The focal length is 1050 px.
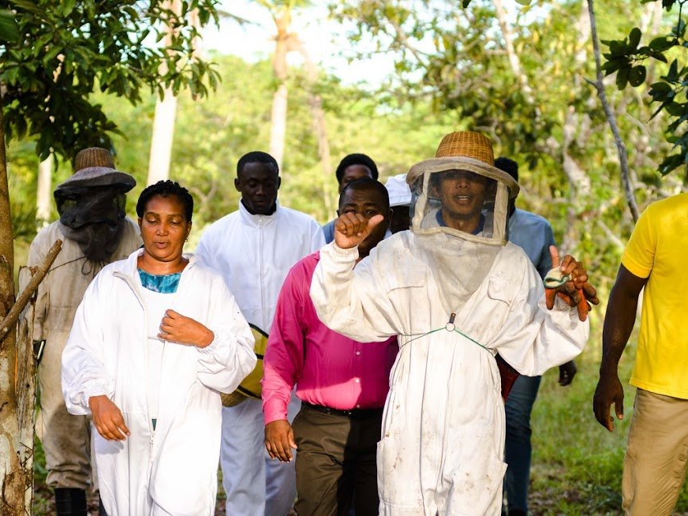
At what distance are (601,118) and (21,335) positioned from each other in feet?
29.9

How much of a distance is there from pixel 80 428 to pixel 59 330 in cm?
61

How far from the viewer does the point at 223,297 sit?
4747 millimetres

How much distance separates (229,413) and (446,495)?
2.56 meters

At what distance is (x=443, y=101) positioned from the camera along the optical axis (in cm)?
1307

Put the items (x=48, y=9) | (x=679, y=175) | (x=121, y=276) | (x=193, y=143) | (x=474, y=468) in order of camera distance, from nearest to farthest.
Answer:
(x=474, y=468)
(x=121, y=276)
(x=48, y=9)
(x=679, y=175)
(x=193, y=143)

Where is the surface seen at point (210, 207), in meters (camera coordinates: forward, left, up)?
(34.57, 4.36, 1.66)

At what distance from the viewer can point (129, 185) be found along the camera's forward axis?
253 inches

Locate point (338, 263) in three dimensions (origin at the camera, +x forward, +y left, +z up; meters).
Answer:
(3.92, 0.02, -0.02)

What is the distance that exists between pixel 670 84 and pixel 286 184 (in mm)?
28519

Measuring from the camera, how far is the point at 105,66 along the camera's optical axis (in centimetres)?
604

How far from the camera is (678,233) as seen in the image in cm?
475

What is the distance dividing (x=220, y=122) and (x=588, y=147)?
79.0 feet

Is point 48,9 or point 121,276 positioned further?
point 48,9

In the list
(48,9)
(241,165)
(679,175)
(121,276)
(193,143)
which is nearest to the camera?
(121,276)

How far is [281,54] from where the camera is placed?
30046mm

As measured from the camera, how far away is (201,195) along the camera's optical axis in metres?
34.3

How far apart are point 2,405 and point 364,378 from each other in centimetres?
160

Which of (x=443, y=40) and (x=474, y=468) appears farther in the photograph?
(x=443, y=40)

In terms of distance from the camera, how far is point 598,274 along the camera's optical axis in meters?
14.7

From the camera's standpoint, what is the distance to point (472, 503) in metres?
3.89

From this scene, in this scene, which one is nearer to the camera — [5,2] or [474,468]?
[474,468]

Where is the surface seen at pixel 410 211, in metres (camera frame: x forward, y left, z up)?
(4.22, -0.27, 0.19)
